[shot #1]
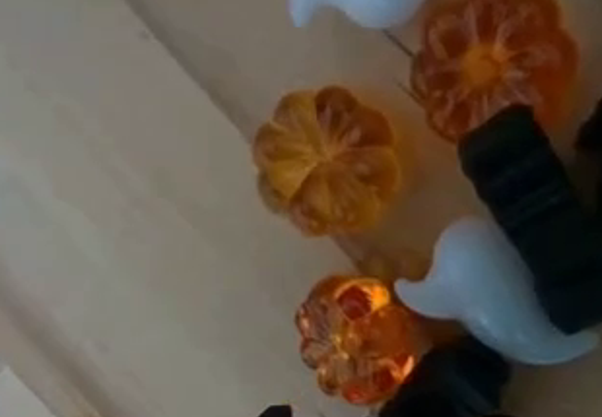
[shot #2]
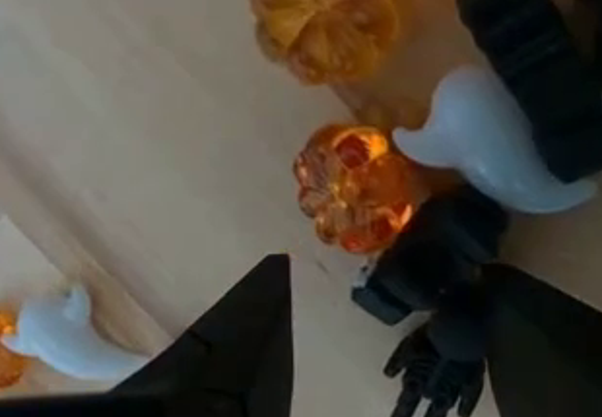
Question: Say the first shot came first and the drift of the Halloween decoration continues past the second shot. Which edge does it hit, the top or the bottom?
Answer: the top

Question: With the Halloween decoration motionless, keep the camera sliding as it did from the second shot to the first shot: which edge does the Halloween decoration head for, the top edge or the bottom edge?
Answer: the bottom edge

